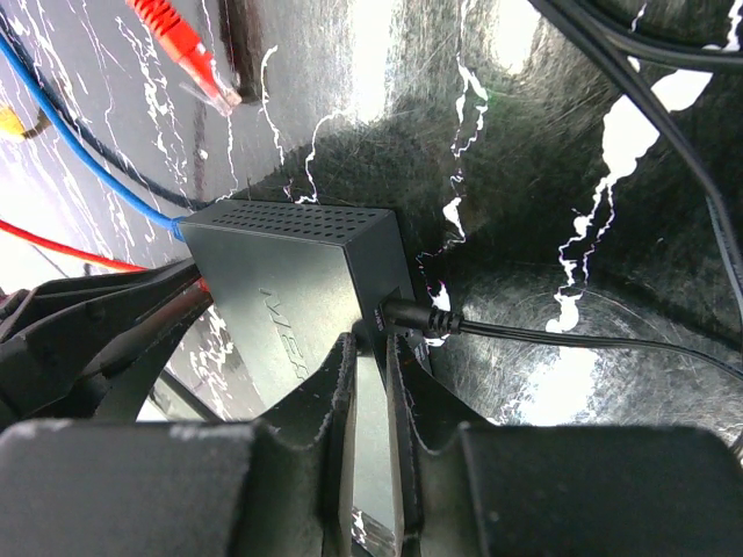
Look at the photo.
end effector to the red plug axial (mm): 66
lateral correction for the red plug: left
